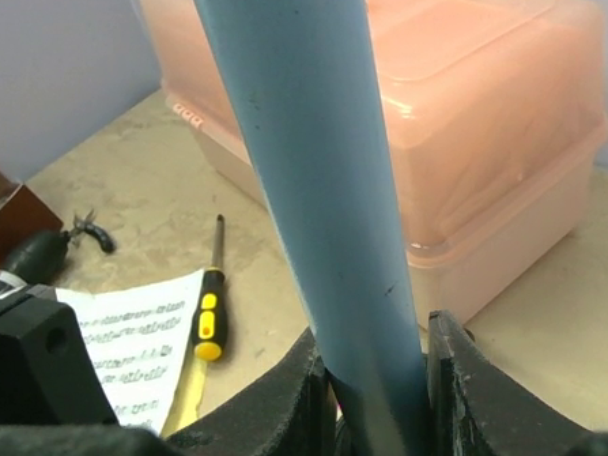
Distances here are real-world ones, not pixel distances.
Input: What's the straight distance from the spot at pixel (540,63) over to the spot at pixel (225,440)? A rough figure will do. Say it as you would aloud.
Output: thirty-six centimetres
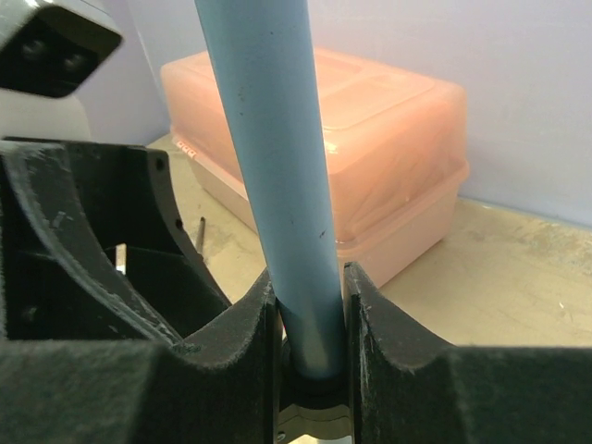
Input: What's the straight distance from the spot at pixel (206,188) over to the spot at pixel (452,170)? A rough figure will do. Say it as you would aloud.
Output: forty-one centimetres
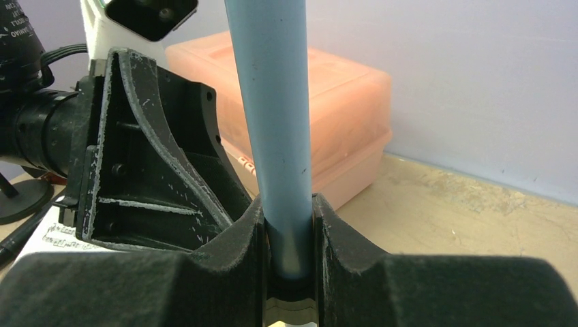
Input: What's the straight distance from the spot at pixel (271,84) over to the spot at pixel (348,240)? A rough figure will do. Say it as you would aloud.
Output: five centimetres
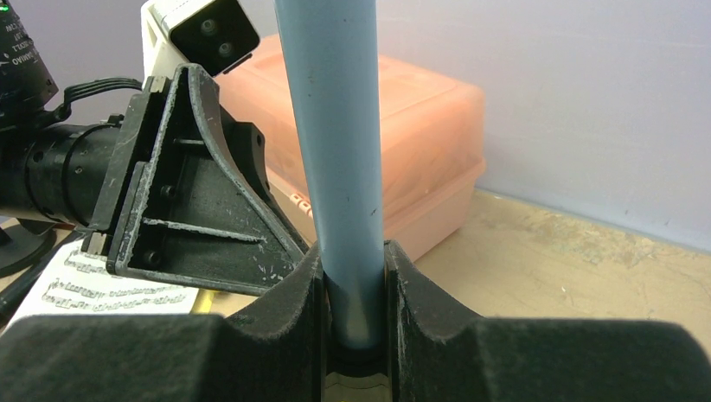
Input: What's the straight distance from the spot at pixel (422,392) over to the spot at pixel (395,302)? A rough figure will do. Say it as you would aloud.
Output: four centimetres
